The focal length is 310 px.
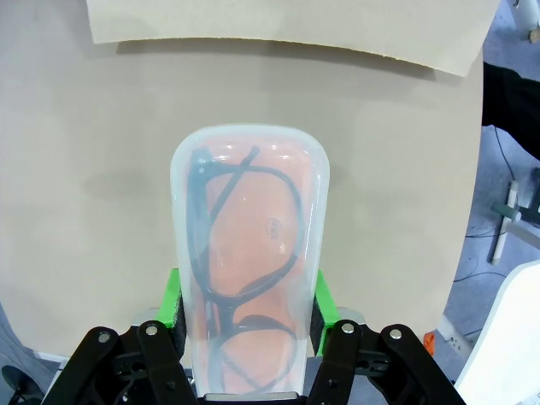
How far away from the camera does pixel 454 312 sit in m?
1.624

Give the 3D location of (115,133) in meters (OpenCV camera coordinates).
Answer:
(-0.138, -0.062, 0.249)

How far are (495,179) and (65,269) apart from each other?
183.0 cm

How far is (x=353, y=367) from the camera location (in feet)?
0.263

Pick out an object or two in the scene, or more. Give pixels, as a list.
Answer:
- pale pink glasses case [248, 254]

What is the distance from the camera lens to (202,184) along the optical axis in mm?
109

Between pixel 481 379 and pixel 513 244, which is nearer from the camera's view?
pixel 481 379

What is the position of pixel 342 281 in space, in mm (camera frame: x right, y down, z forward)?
(79, 87, 326)

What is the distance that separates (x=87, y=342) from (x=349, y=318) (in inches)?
3.77

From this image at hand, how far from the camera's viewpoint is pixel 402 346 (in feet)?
0.289

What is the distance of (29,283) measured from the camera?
0.912ft

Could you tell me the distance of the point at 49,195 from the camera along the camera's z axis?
0.255m

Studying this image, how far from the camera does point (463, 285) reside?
5.109 feet

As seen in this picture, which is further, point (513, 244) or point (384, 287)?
point (513, 244)

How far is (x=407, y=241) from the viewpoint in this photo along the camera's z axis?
322 millimetres

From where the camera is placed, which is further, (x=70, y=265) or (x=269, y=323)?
(x=70, y=265)

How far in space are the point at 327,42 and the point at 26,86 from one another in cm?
28.5

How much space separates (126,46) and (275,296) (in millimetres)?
242
